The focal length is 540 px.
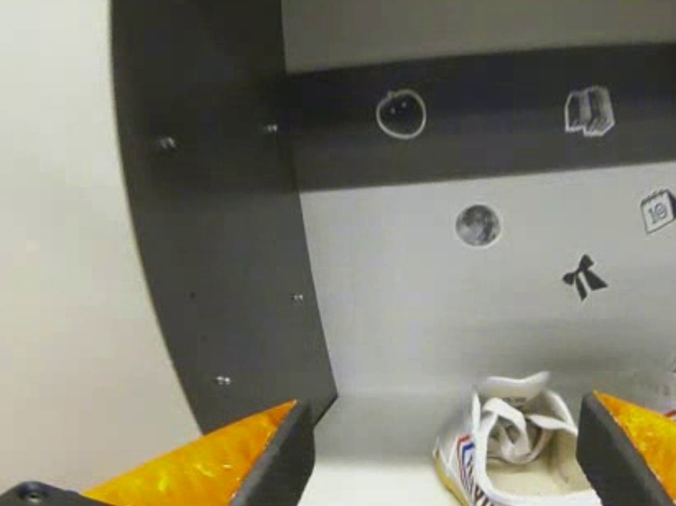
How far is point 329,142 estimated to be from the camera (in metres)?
0.472

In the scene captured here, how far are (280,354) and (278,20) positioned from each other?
1.075 feet

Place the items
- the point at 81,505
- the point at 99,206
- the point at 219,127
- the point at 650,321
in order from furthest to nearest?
the point at 650,321 → the point at 219,127 → the point at 99,206 → the point at 81,505

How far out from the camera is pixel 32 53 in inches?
7.09

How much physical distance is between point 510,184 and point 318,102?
0.641 feet

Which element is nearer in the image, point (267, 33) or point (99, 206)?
point (99, 206)

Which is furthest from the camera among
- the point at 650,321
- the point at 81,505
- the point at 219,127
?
the point at 650,321

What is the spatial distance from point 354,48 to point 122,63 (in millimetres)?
268

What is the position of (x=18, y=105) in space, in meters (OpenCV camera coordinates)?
(-0.136, -0.060, 0.181)

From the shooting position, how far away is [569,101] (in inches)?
16.05

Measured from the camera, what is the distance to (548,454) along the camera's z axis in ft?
0.922

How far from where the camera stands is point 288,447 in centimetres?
13.7

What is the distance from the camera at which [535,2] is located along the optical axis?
1.260 feet

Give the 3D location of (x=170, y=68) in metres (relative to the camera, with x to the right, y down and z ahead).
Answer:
(-0.099, -0.112, 0.269)

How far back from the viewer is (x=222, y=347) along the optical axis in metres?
0.324

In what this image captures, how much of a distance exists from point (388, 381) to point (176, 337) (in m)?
0.325

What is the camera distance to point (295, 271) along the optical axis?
0.473 meters

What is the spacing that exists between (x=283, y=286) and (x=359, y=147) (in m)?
0.157

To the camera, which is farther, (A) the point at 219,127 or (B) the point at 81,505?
(A) the point at 219,127

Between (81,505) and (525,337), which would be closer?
(81,505)

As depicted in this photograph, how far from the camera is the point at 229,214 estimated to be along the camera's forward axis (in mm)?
349

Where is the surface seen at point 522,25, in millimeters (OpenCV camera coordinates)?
(154, -224, 395)

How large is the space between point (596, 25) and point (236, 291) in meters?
0.386
